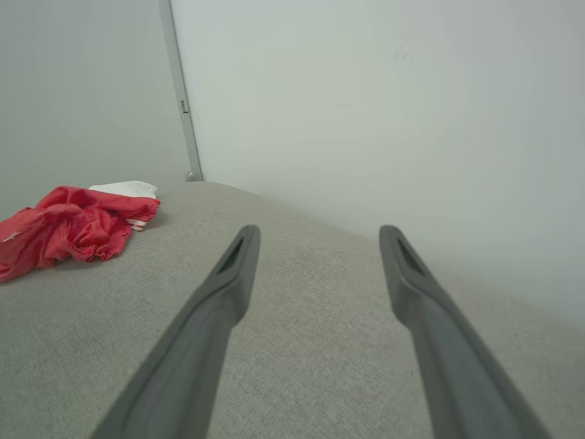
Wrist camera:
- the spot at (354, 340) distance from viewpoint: 11.0 inches
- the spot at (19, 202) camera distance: 28.0 inches
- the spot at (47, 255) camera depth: 14.6 inches
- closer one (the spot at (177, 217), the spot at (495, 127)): The spot at (495, 127)
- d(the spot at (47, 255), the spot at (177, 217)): 6.9 inches
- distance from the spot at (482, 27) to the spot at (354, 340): 17.6 inches
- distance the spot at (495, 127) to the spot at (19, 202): 38.9 inches
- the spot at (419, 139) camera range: 19.5 inches
